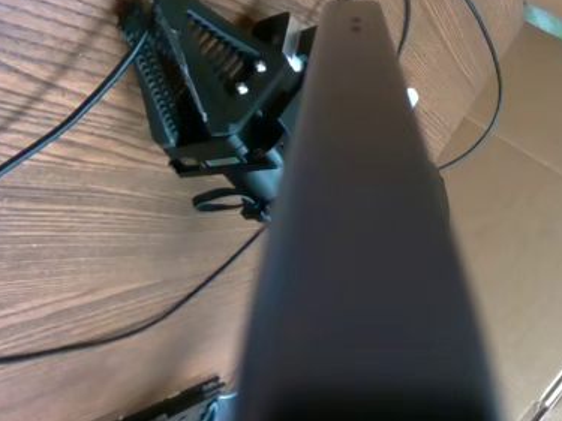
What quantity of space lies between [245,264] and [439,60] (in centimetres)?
39.6

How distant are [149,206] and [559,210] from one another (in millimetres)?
778

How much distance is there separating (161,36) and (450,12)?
1.518 ft

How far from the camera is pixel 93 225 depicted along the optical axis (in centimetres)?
37.5

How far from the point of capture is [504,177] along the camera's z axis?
0.91m

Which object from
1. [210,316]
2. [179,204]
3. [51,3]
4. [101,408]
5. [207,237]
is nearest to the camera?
[51,3]

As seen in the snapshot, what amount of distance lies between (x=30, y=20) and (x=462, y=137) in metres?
0.86

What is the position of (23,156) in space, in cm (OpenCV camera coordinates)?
(-14.4, -3.1, 30.0)

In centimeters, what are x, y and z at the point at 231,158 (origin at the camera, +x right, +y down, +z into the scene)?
(-2.8, -3.1, 29.6)

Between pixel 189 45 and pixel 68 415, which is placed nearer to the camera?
pixel 189 45

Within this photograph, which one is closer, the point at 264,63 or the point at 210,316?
the point at 264,63

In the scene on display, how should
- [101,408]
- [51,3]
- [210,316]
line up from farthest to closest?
[210,316] → [101,408] → [51,3]

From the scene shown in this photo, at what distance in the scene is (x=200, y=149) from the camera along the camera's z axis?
0.30 m

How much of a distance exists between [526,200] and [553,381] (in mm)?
350

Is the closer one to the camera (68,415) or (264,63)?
(264,63)

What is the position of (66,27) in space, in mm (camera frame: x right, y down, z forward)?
(-111, -97, 277)

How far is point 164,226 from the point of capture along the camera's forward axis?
0.44m

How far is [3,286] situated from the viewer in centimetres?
34.9

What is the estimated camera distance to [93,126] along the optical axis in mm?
325

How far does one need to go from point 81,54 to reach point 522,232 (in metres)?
0.84

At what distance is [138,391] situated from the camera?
0.57 m

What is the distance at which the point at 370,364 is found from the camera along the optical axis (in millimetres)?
44

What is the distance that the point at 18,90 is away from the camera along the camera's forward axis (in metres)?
0.28
